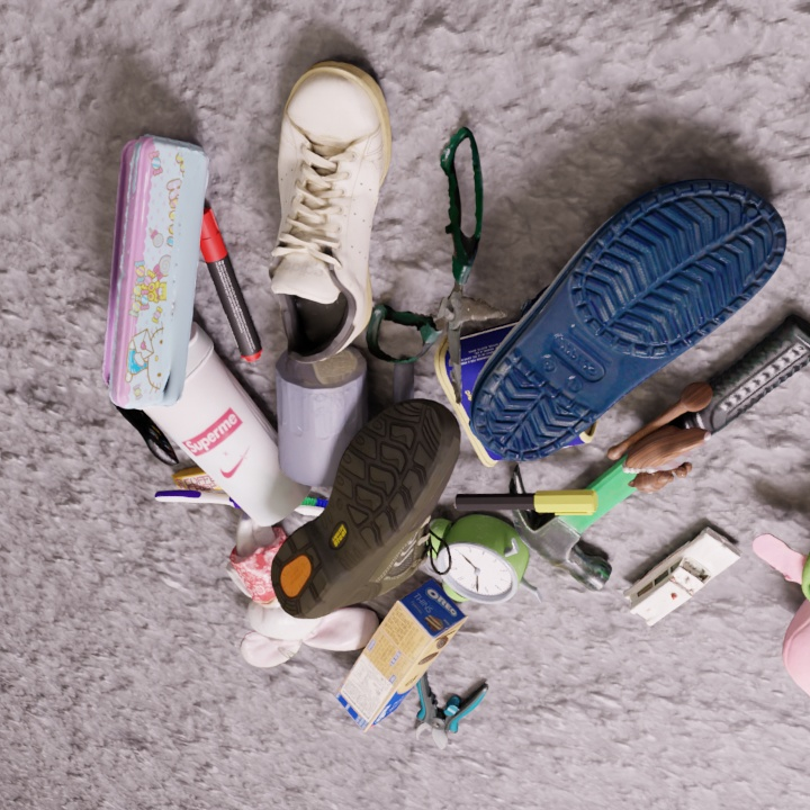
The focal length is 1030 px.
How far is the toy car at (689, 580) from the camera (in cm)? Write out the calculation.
Opposite edges: (633, 613), (728, 538)
Real size across the view: about 10.6 cm
Size in pixels = sqrt((728 - 633)^2 + (613 - 538)^2) = 121 px
Depth = focal length * real size / size in pixels = 1030 * 10.6 / 121 = 90.2 cm
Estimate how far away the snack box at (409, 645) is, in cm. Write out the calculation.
Opposite edges: (444, 593), (350, 715)
Real size across the view: about 16.2 cm
Size in pixels = sqrt((444 - 350)^2 + (715 - 593)^2) = 154 px
Depth = focal length * real size / size in pixels = 1030 * 16.2 / 154 = 108.4 cm
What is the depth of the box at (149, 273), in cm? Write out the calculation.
Opposite edges: (168, 138), (139, 409)
Real size across the view: about 21.9 cm
Size in pixels = sqrt((168 - 139)^2 + (409 - 138)^2) = 273 px
Depth = focal length * real size / size in pixels = 1030 * 21.9 / 273 = 82.6 cm
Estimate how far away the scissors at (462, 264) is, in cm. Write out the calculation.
Opposite edges: (467, 128), (394, 402)
Real size across the view: about 21.9 cm
Size in pixels = sqrt((467 - 394)^2 + (402 - 128)^2) = 284 px
Depth = focal length * real size / size in pixels = 1030 * 21.9 / 284 = 79.4 cm
